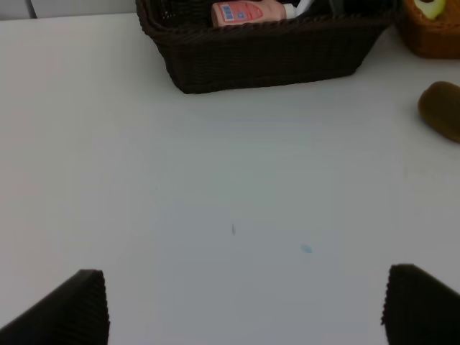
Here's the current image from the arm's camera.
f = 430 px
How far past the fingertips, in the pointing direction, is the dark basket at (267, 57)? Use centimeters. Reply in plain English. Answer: The approach depth from the fingertips to the dark basket at (267, 57) is about 41.9 centimeters.
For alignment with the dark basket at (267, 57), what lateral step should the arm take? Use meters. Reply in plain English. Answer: Relative to the jaws, the side-to-side position of the dark basket at (267, 57) is 0.038 meters right.
